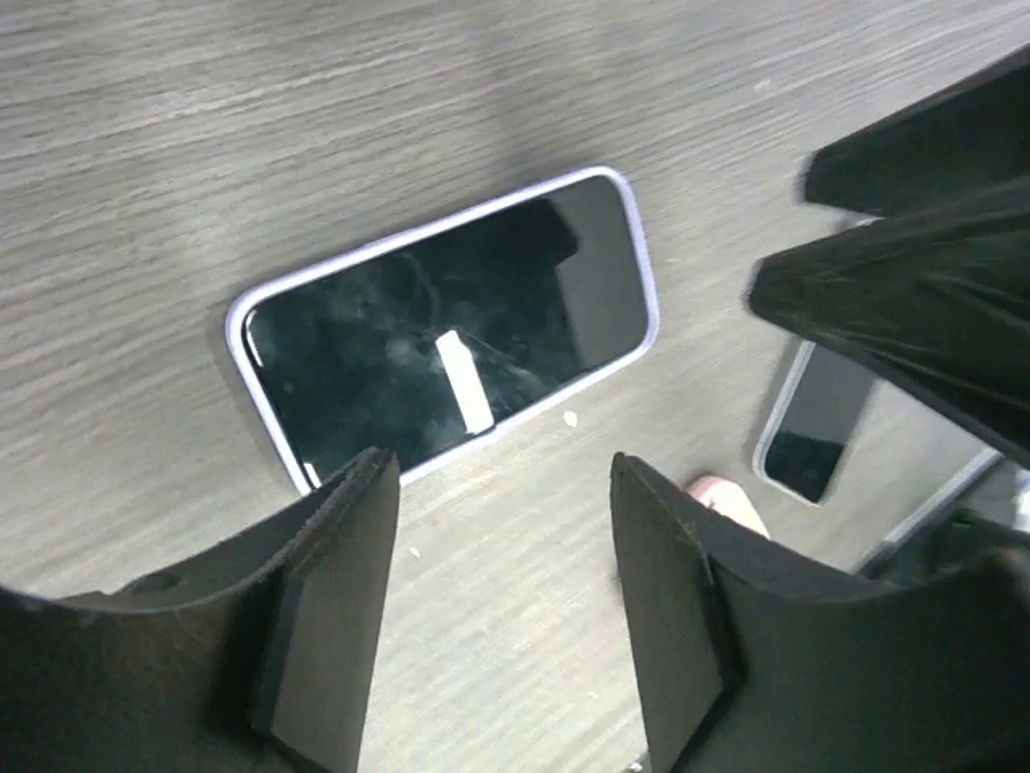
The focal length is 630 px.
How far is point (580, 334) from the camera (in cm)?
23.8
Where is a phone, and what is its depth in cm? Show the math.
Location: (416, 345)
Opposite edges: (415, 229), (492, 439)
Size in the image = √((492 − 415)² + (439 − 229)²) = 224 px
True size ≈ 7.7 cm
Depth = focal length × true size / size in the image = 630 × 7.7 / 224 = 21.7 cm
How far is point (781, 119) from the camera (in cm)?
29.0
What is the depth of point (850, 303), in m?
0.130
